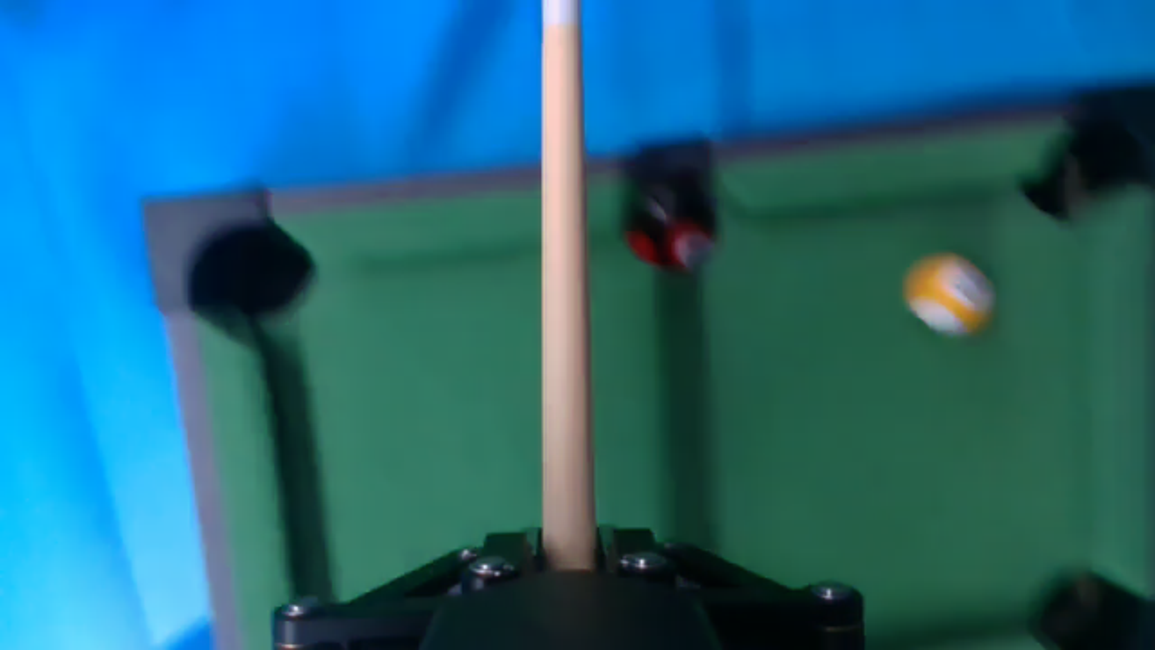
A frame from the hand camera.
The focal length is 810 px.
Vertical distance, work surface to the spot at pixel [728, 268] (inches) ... 0.0
